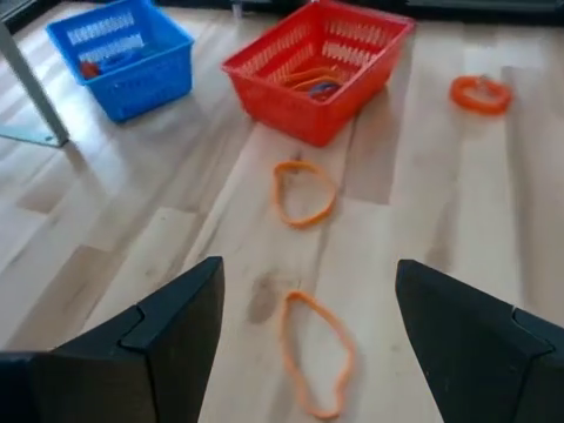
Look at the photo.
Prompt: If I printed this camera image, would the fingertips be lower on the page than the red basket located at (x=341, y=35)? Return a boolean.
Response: True.

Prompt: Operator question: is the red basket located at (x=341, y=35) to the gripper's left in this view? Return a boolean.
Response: false

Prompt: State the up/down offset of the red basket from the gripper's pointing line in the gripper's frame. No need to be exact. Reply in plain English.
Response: 96 mm up relative to the gripper axis.

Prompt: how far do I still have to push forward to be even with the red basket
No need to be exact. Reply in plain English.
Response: Looks like 339 mm.

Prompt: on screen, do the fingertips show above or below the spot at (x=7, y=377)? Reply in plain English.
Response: The fingertips appear above the spot at (x=7, y=377) in the image.

